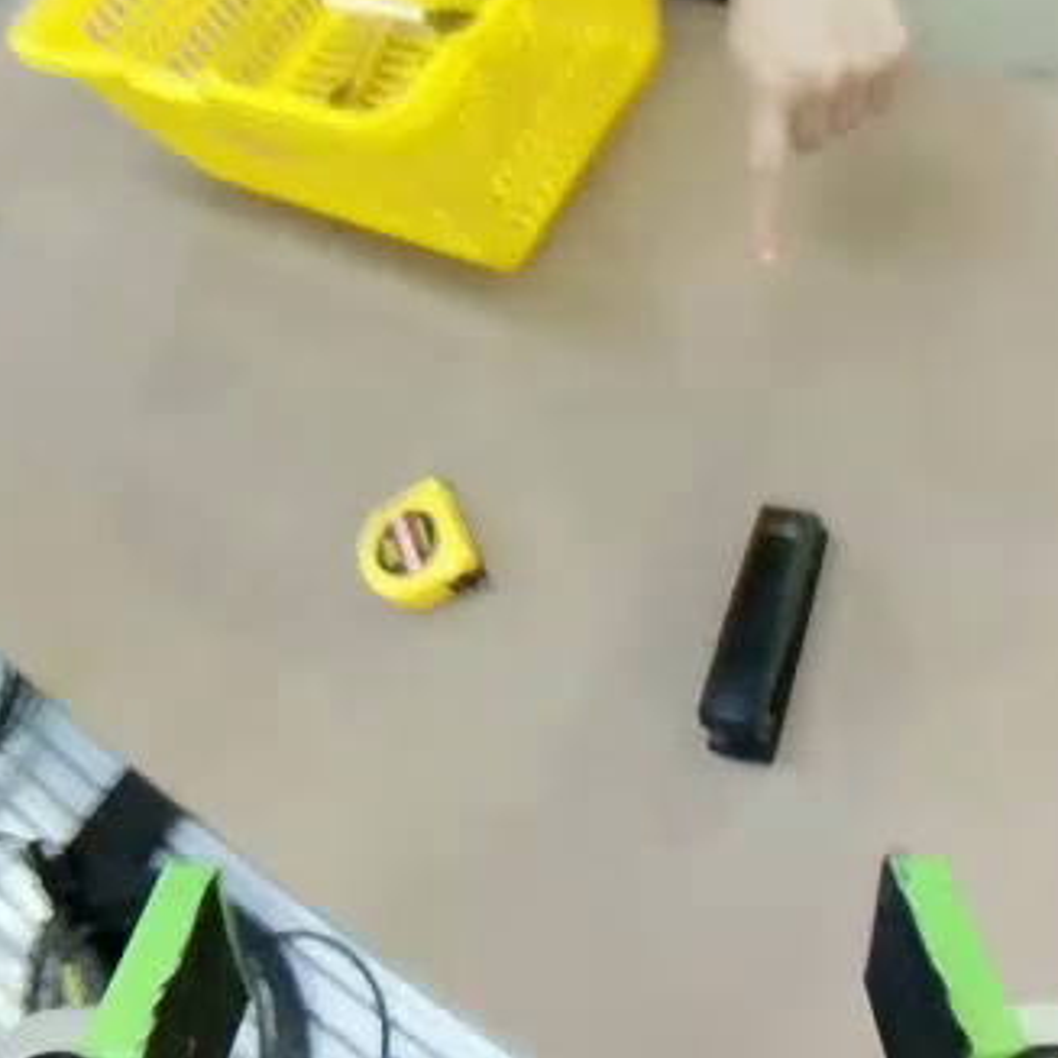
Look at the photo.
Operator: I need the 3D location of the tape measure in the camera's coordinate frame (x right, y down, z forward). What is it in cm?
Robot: (-6.2, 1.9, 60.8)
